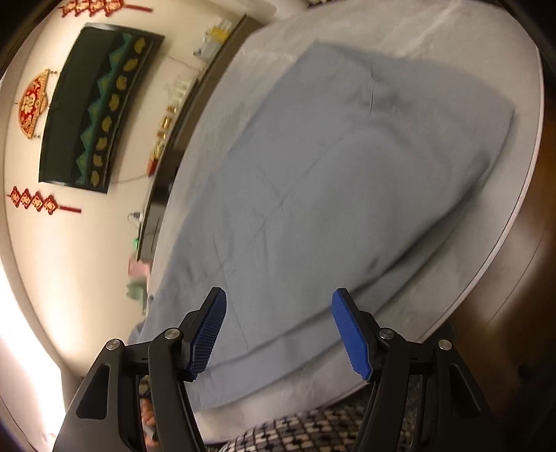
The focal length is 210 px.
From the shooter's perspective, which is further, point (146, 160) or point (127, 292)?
point (127, 292)

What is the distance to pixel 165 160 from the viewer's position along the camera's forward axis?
1.569 metres

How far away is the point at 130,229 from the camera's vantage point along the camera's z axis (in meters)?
1.903

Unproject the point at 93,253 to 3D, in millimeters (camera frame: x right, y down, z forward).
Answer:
(-2096, 207, 1776)

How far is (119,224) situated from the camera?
1795mm

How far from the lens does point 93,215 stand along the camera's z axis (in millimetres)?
1586

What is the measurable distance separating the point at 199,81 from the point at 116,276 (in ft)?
7.664

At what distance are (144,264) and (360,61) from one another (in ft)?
8.608

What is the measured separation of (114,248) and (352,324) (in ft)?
8.523

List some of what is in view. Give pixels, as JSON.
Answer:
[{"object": "round pale marble tabletop", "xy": [521, 146]}]

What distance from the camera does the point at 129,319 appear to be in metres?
2.532

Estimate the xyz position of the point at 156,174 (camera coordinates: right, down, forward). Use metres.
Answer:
(-0.990, -0.501, 1.509)

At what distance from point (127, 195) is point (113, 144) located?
0.548 m

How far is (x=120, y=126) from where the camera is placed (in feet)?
4.130

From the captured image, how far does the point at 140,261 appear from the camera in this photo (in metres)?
2.100

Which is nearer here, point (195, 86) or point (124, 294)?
point (195, 86)

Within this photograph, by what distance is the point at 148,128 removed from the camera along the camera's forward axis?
1475 mm
